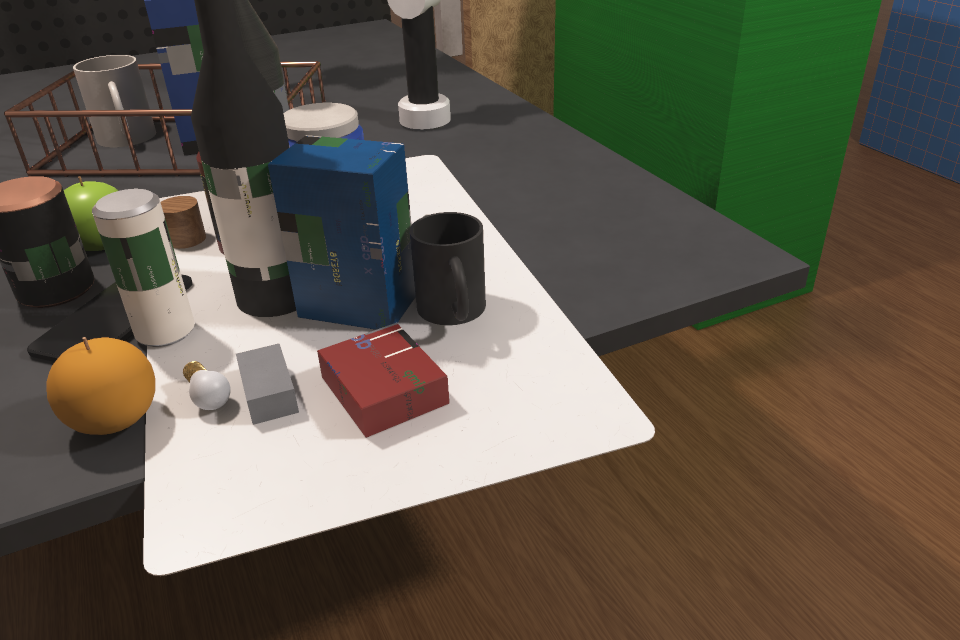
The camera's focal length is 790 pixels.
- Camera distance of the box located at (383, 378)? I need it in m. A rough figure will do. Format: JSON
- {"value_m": 0.61}
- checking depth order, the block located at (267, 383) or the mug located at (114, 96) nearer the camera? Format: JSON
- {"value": "block"}
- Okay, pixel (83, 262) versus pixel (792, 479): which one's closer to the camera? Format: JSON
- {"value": "pixel (83, 262)"}
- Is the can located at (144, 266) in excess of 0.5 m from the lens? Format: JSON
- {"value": true}
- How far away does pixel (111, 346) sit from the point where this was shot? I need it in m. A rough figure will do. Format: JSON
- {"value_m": 0.59}
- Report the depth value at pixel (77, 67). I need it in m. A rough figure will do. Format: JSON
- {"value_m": 1.10}
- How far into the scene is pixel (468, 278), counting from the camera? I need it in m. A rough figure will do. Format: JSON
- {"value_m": 0.70}
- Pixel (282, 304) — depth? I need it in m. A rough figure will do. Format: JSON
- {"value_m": 0.74}
